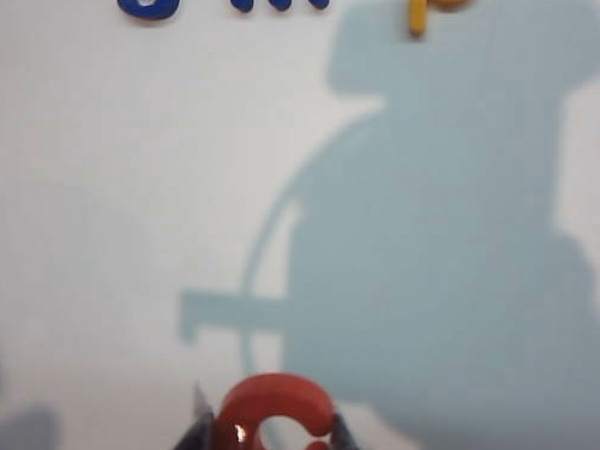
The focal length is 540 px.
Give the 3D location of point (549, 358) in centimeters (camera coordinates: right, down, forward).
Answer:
(7.9, 4.3, 17.3)

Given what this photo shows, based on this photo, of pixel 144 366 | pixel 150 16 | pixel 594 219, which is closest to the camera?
pixel 594 219

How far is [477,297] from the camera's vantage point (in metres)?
0.177

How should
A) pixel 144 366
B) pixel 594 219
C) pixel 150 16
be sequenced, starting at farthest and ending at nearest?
pixel 144 366 → pixel 150 16 → pixel 594 219

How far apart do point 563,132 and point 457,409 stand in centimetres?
9.6

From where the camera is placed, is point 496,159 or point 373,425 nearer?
point 496,159

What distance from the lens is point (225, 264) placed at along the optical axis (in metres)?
0.200

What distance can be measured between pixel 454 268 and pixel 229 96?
0.317 feet

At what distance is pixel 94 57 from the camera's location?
0.667ft

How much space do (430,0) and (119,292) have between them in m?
0.152

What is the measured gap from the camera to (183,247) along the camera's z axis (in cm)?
20.3

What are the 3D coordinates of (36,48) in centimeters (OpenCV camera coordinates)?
(-9.9, -6.7, 20.9)

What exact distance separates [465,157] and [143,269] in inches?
4.86

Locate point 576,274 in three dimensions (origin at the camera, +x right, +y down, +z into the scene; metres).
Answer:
(0.086, 0.015, 0.168)

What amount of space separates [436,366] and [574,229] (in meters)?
0.063

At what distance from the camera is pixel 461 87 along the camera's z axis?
171 millimetres

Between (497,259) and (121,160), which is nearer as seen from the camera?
(497,259)

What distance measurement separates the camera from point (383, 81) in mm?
177

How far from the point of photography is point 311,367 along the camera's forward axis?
0.642ft

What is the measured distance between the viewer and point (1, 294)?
0.747 feet

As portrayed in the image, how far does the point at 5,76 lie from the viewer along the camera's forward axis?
214 mm

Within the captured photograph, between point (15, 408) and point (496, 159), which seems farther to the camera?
point (15, 408)

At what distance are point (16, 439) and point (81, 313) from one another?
6.6 centimetres
